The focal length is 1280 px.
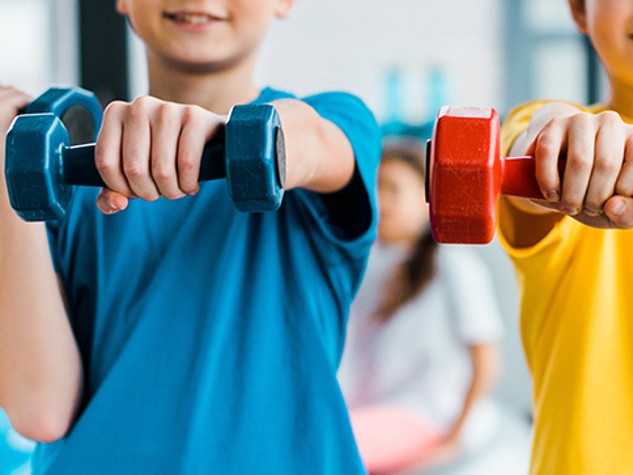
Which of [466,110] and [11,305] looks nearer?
[466,110]

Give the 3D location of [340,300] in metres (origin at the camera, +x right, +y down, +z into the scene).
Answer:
(0.02, 0.05, 1.13)

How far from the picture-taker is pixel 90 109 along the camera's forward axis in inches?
36.9

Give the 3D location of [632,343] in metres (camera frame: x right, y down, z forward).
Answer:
(0.28, 0.09, 1.10)

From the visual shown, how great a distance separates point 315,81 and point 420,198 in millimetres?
1543

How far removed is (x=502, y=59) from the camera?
3.99m

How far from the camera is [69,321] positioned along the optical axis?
1.11 metres

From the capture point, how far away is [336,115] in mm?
1068

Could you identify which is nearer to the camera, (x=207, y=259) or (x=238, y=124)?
(x=238, y=124)

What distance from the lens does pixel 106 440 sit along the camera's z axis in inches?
42.7

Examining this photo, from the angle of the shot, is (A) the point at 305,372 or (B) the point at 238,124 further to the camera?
(A) the point at 305,372

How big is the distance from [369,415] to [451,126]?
1800mm

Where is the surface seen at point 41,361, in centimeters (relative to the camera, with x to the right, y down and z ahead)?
(-22, 10, 107)

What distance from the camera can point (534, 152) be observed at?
79 cm

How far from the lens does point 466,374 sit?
8.44 feet

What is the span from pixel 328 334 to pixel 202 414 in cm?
13

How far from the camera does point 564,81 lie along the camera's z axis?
3993 millimetres

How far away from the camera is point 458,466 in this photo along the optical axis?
2.43m

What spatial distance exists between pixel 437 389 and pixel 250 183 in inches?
71.9

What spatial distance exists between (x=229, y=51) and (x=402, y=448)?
1.46 metres

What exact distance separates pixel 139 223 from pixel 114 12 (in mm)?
2842
